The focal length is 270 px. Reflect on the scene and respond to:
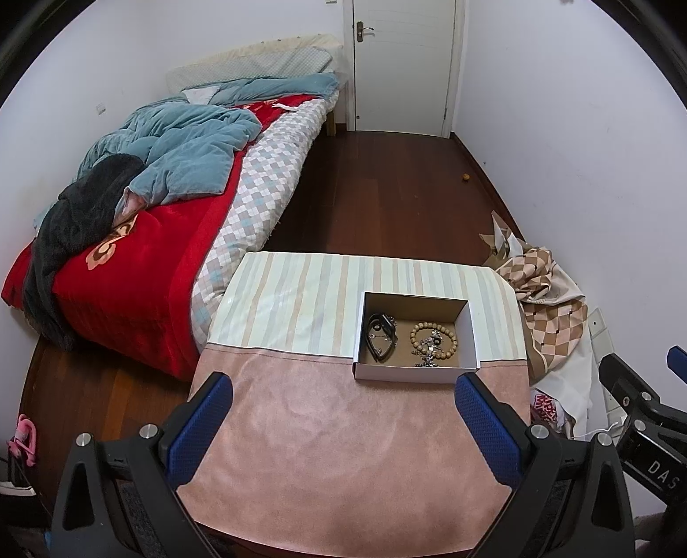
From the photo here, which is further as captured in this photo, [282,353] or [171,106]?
[171,106]

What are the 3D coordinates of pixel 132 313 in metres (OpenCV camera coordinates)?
(-0.478, 0.070, 0.473)

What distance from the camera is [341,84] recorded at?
5.496 ft

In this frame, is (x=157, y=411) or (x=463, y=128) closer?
(x=157, y=411)

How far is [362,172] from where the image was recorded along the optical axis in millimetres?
1662

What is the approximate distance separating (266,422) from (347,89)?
92.31 inches

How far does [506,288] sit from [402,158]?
160.1 centimetres

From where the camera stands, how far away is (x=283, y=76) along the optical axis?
64.21 inches

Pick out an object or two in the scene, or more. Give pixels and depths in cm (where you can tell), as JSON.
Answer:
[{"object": "bed", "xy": [133, 243], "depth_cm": 54.2}, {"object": "table", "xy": [323, 441], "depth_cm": 33.8}, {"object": "open white cardboard box", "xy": [414, 373], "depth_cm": 35.7}, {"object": "wooden bead bracelet", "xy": [434, 340]}]

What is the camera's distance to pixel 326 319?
18.42 inches

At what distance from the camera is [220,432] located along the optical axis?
33.8 centimetres

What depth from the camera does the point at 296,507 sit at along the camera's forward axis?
0.890ft

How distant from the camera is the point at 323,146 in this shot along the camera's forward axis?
6.363ft

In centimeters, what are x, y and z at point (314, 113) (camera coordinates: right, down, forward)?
(-14.9, -86.9, 121.7)

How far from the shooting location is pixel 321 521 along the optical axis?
0.26 m

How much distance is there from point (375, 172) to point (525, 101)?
1.05 meters

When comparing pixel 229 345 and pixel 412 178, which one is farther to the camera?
pixel 412 178

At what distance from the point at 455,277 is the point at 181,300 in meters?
0.55
